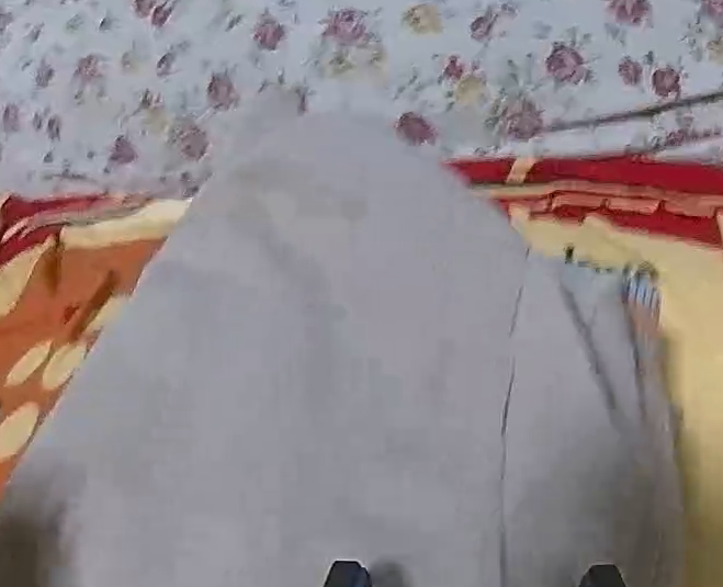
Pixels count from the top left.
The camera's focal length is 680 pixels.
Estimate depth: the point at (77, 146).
The camera is 22.5 inches from the point at (77, 146).
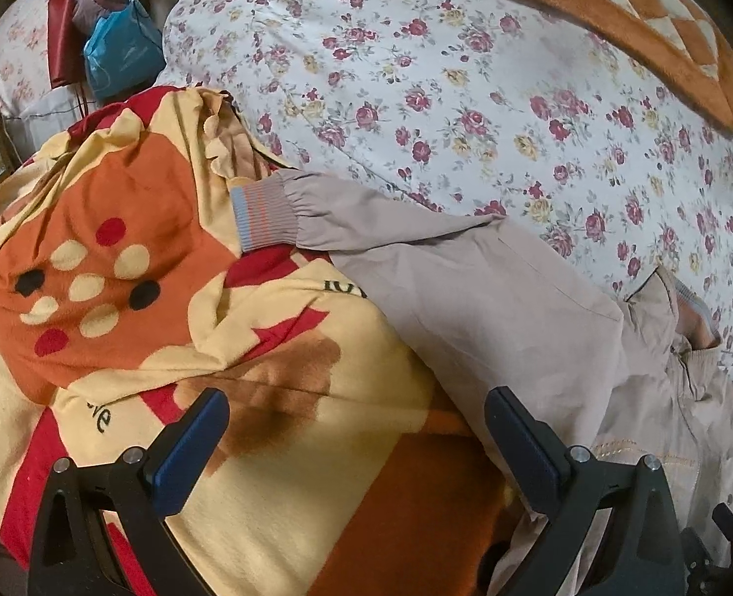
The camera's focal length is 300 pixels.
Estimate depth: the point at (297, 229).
The camera is 9.4 inches from the point at (297, 229).
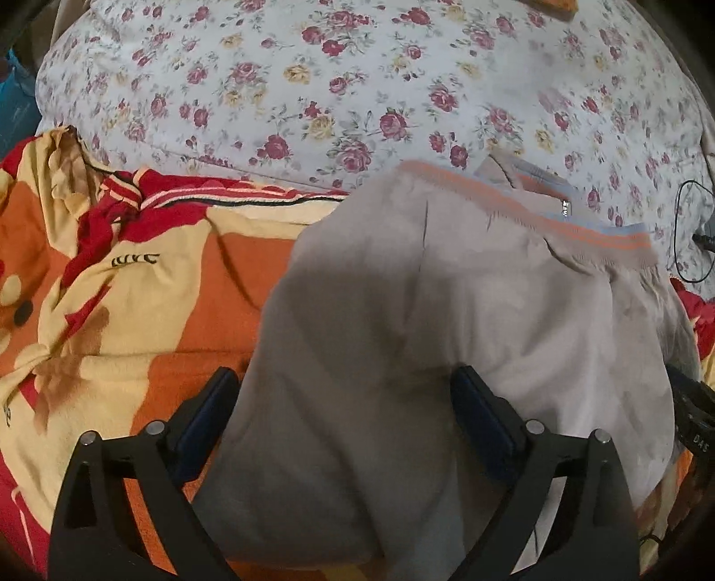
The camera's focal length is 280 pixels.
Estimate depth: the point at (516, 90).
The camera is 7.3 inches from the point at (516, 90).
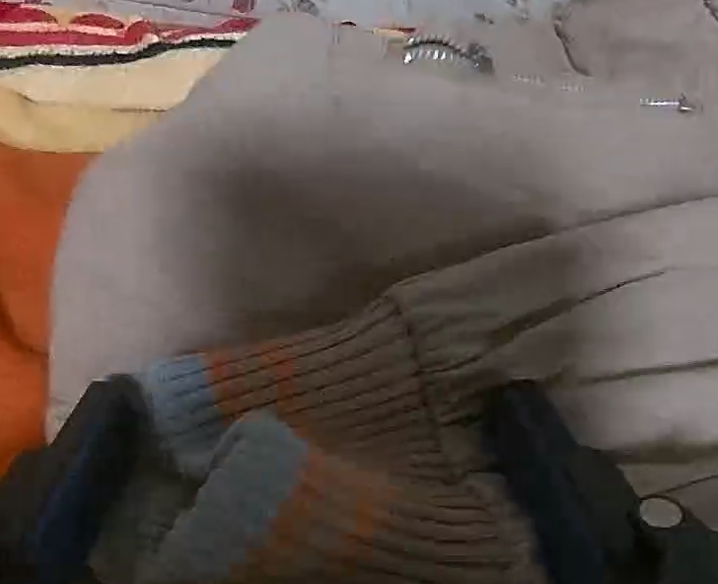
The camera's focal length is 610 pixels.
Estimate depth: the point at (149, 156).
The camera is 5.0 inches from the point at (149, 156).
